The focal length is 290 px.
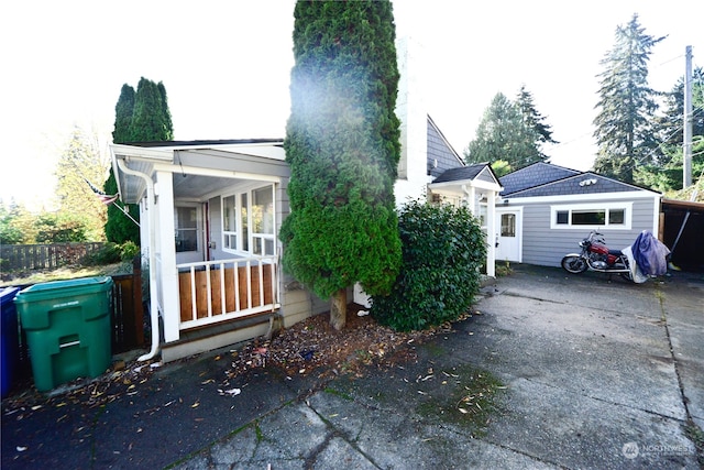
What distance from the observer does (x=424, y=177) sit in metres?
6.70

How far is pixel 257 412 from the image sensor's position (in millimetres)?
2545

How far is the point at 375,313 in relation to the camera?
4523 millimetres

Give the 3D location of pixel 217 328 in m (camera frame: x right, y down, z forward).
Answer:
(-1.76, 1.22, 3.83)

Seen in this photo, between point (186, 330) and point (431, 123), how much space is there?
719 cm

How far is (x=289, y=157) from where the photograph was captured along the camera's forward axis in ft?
12.6

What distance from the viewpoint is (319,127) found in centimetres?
356

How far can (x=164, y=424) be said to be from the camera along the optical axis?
2400mm

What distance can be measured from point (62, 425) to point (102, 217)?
15.0 meters

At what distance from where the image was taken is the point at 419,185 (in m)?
6.59

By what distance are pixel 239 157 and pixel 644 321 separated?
21.4ft

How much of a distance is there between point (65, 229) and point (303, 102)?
13.4m

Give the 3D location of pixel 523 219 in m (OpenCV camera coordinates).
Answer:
(6.05, -0.54, 10.34)

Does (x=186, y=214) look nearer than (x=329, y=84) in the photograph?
No

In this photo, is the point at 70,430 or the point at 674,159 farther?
the point at 674,159

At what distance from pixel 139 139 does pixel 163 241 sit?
966 centimetres

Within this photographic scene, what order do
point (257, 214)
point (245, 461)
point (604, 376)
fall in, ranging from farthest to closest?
1. point (257, 214)
2. point (604, 376)
3. point (245, 461)

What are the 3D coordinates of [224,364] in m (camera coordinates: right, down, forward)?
(-1.47, 1.50, 3.38)

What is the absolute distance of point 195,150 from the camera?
11.3 ft

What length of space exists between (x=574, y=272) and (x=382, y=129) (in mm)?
8088

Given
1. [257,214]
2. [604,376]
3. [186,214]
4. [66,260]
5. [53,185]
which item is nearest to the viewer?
[604,376]

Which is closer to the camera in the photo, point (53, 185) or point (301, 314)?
point (301, 314)

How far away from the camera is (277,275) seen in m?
4.29
